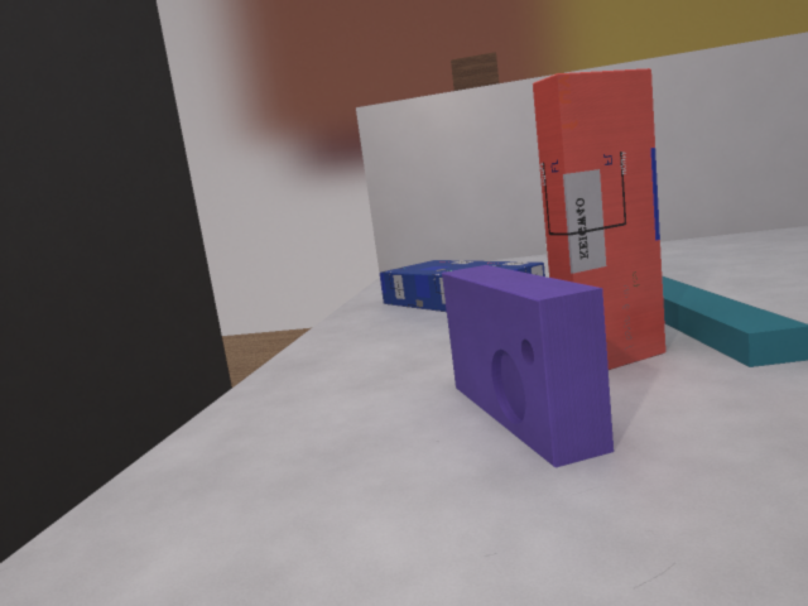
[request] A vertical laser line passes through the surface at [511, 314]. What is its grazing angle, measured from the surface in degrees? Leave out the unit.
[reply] 0
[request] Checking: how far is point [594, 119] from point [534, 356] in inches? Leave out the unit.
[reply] 6.0
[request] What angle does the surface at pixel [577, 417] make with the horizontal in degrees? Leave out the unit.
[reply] 90
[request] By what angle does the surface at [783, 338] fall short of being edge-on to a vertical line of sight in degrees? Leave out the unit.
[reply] 0
